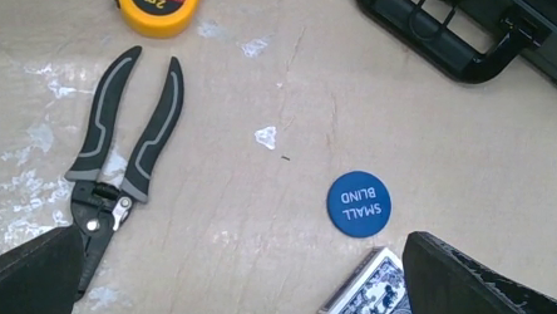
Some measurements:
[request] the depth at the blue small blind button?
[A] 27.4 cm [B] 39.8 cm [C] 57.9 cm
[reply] B
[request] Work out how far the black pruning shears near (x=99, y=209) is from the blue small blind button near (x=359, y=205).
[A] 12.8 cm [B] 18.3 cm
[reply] B
